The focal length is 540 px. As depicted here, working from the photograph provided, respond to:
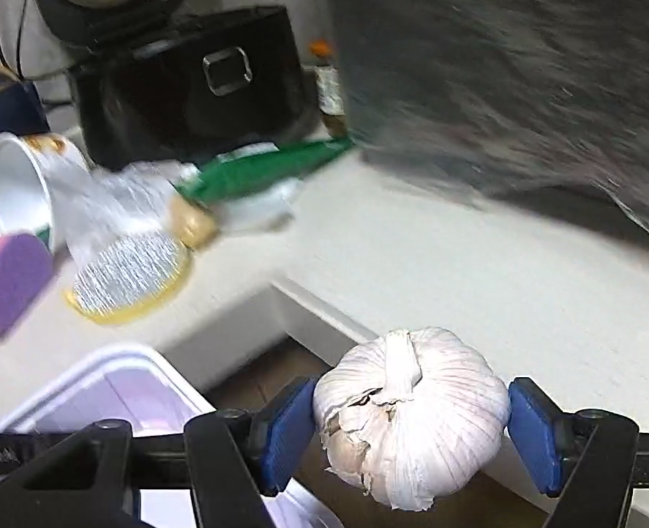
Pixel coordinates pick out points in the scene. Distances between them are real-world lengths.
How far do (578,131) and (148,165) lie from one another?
389mm

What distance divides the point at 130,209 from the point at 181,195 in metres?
0.059

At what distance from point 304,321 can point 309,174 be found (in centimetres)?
21.7

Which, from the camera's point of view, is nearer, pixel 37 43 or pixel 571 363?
pixel 571 363

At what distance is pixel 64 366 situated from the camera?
37.3cm

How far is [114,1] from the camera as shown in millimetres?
698

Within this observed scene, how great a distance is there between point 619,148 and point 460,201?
0.553ft

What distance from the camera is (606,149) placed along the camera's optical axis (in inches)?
11.48

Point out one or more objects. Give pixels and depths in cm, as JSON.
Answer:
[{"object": "tipped white cup", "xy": [15, 196], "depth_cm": 57.1}, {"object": "black rice cooker", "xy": [191, 86], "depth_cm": 52.5}, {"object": "green packet", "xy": [264, 174], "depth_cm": 49.7}, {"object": "whole garlic bulb", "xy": [410, 416], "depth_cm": 12.0}, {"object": "silver-and-yellow scrubber", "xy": [132, 277], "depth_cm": 45.3}, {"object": "counter", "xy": [513, 277], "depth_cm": 33.8}]

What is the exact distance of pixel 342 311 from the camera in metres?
0.352

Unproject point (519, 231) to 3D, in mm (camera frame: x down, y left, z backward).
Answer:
(-24, -141, -380)

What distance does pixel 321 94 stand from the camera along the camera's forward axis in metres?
0.613

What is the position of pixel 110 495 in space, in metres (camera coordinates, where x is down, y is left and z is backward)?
(0.033, 0.032, -0.070)

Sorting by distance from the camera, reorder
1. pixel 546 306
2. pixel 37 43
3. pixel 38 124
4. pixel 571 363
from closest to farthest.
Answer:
pixel 571 363
pixel 546 306
pixel 38 124
pixel 37 43

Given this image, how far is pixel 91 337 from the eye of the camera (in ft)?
1.304

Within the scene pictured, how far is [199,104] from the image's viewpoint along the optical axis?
0.536 m

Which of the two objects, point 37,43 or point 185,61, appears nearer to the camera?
point 185,61

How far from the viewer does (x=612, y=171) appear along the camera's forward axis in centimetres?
29.6
